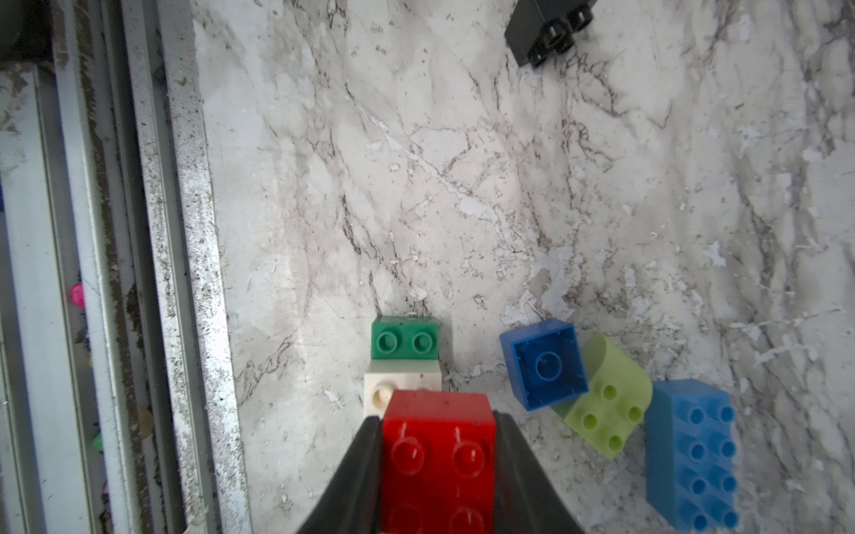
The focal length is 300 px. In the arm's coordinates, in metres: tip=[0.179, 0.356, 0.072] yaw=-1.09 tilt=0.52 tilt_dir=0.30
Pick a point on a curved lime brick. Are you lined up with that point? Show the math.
Curved lime brick: at (607, 412)
Spot straight below the gripper: (431, 435)
Error right in the image ~ 0.091 m
Error up in the image ~ -0.015 m (measured in the arm's xy plane; from this camera angle, the point appears above the landing spot)
Image right, in the arm's axes = (cos(yaw), sin(yaw)) = (cos(-1.09), sin(-1.09)) = (0.462, -0.887)
Image up, in the arm's axes = (-sin(yaw), cos(yaw)) = (0.887, 0.462)
Move = error right * image right + error up * image up = 0.091 * (0.462, -0.887) + (-0.015) * (0.887, 0.462) = (0.029, -0.088) m
Goal = tip + move = (0.179, 0.356) + (0.029, -0.088) = (0.208, 0.268) m
Length of the move = sqrt(0.029**2 + (-0.088)**2) = 0.093 m
Lined up (within 0.02 m)? 0.093 >= 0.02, so no
